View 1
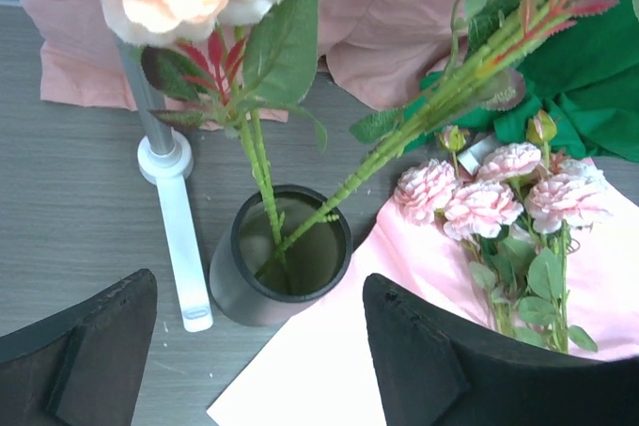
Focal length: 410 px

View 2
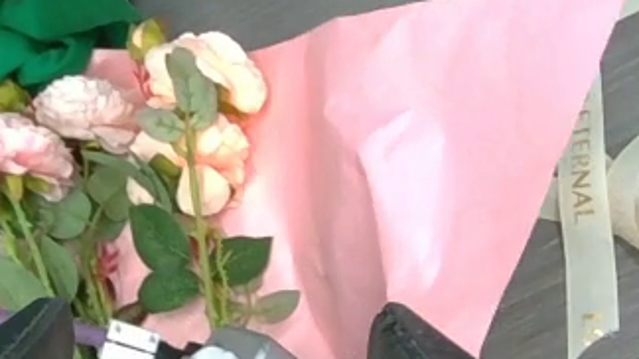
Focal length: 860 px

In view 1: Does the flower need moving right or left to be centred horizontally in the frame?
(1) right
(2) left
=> (2) left
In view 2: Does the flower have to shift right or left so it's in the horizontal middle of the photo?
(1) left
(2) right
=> (2) right
